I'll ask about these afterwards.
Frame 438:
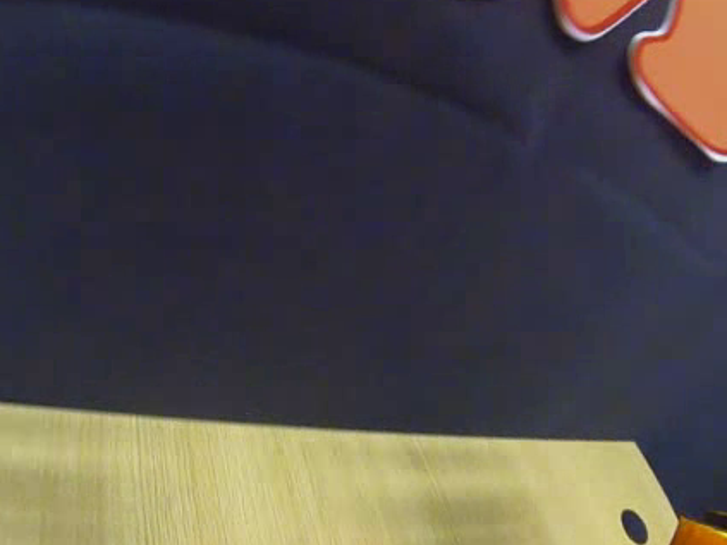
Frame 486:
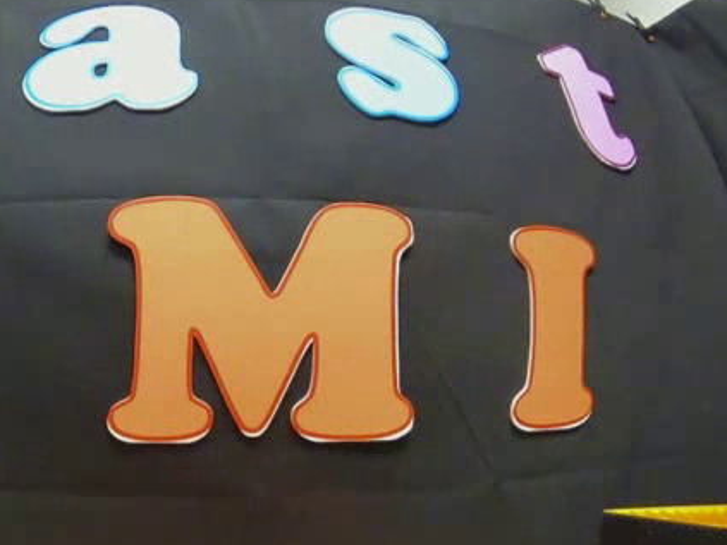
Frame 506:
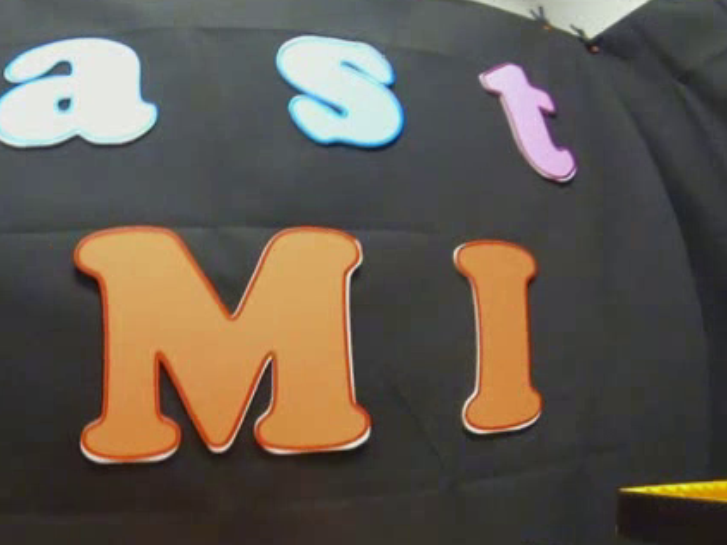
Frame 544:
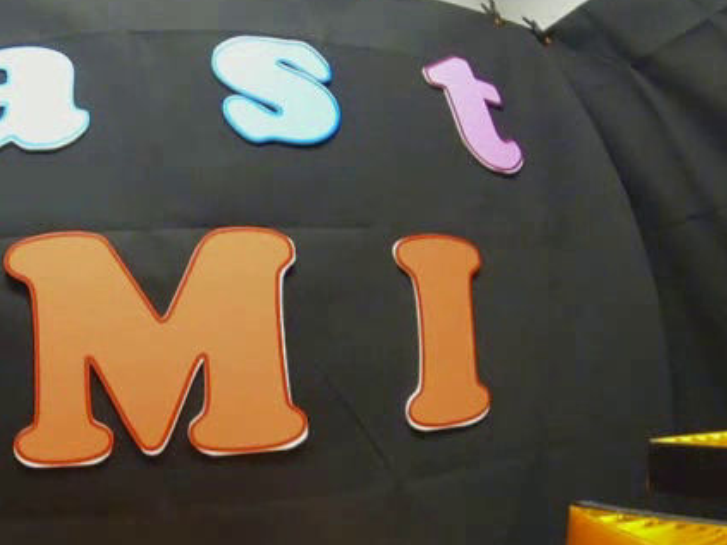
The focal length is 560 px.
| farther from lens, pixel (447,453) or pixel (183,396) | pixel (447,453) |
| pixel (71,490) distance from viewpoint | 0.445 meters |
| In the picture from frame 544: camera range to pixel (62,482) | 0.442 meters |
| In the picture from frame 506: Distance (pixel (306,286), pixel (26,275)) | 0.241 meters |
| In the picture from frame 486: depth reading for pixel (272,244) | 0.419 meters |
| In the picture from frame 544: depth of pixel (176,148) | 0.591 meters |
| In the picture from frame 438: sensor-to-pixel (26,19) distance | 0.164 meters |
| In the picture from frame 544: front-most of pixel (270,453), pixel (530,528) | pixel (270,453) |
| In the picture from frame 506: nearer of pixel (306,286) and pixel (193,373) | pixel (193,373) |
